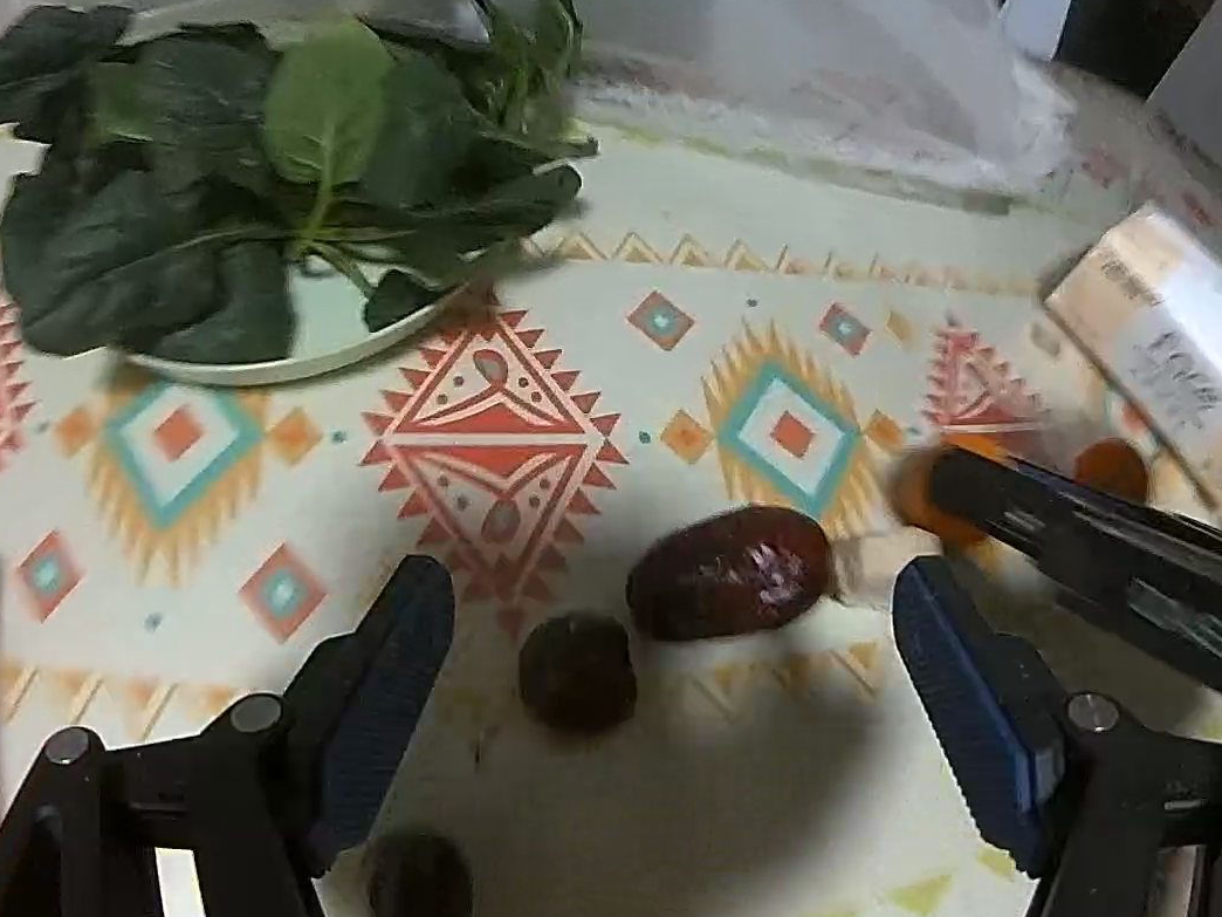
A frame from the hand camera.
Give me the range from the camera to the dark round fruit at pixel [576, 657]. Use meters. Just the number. 0.144
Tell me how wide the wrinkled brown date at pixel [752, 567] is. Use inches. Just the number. 1.1
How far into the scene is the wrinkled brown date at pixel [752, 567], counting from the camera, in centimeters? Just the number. 16.3
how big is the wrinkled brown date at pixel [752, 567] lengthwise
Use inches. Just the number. 2.0
